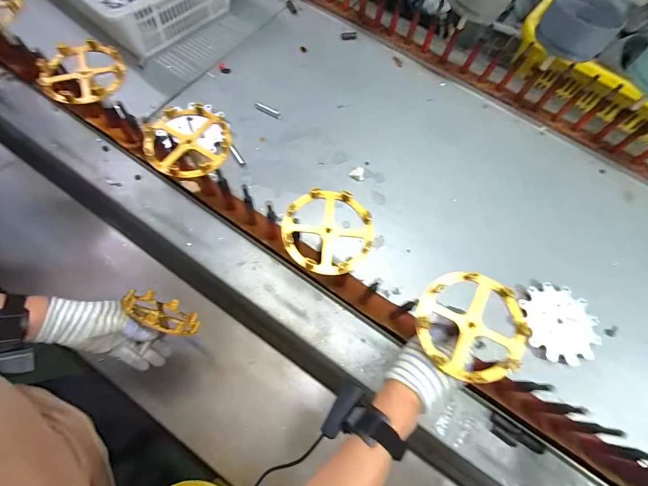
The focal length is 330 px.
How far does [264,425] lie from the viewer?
0.674 metres

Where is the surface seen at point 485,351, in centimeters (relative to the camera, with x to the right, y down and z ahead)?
(22.0, 14.7, 45.0)

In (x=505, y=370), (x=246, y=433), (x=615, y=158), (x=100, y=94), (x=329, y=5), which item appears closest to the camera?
(x=505, y=370)

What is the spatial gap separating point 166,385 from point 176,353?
0.212 ft

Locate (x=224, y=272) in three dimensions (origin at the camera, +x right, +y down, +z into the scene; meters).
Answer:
(-0.186, 0.055, 0.619)

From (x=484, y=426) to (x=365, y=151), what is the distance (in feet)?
1.893

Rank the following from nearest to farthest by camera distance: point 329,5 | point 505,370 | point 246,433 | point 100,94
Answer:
point 505,370, point 100,94, point 246,433, point 329,5

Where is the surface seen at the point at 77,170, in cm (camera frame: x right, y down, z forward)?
(-50.6, -14.8, 67.7)

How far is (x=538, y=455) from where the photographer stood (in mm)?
537

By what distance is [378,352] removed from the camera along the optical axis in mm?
579

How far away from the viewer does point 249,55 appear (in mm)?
852

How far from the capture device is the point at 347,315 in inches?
23.79

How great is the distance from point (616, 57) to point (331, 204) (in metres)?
1.161

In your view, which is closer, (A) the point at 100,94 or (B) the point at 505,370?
(B) the point at 505,370

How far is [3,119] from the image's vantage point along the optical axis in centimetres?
72.3

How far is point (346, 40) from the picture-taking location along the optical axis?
880 millimetres

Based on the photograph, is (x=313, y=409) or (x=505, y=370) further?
(x=313, y=409)

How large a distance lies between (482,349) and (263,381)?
0.460 metres

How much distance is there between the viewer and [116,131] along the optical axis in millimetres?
695

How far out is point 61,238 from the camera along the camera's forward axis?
800 millimetres

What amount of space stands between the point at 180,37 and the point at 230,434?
3.073 ft

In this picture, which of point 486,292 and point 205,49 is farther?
point 205,49

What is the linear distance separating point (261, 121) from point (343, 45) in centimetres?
33.8
